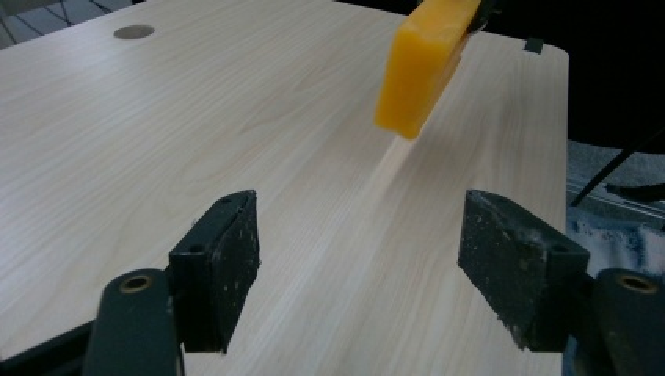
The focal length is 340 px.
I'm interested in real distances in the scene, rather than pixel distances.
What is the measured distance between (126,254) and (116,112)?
0.168 metres

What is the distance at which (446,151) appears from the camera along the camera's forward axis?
29.8cm

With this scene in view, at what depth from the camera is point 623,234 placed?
276 mm

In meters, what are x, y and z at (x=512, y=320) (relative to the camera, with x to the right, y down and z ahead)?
(0.040, 0.030, 0.076)

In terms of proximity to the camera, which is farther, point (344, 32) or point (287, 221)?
point (344, 32)

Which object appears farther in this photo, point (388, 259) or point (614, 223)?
point (614, 223)

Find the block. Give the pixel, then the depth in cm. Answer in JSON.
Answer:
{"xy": [424, 63], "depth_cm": 17.8}

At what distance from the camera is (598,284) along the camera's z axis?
0.063 m

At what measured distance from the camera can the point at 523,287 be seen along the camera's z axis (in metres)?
0.073

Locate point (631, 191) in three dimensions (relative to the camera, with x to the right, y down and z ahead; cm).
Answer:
(94.6, 1.2, 107.0)

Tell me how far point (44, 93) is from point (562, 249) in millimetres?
428

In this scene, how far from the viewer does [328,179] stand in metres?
0.265

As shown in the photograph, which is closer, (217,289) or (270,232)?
(217,289)

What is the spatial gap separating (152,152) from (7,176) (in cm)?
9.9

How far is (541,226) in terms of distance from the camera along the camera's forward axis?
0.076 m

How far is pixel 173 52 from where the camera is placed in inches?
15.70

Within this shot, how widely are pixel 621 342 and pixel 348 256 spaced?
0.561 feet

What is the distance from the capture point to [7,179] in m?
0.246
